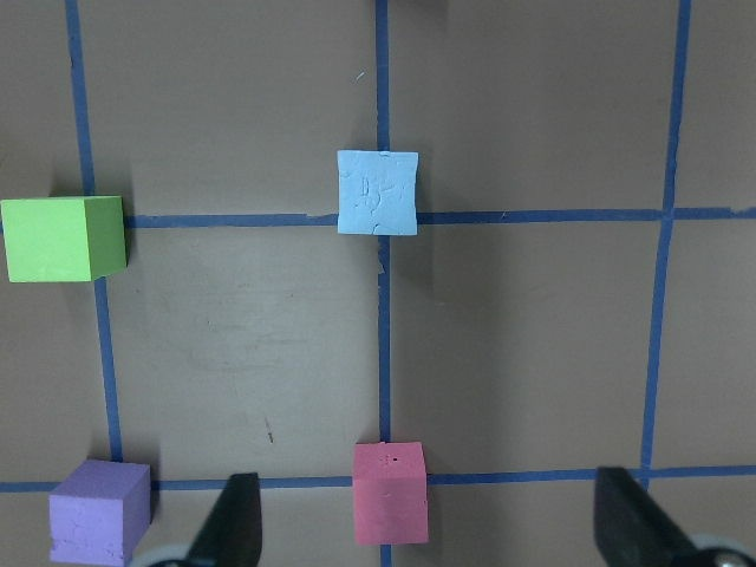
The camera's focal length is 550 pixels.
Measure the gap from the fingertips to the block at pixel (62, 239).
~34.4cm

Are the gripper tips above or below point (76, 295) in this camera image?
below

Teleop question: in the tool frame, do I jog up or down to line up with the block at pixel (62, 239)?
up

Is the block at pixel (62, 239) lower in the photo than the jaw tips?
no

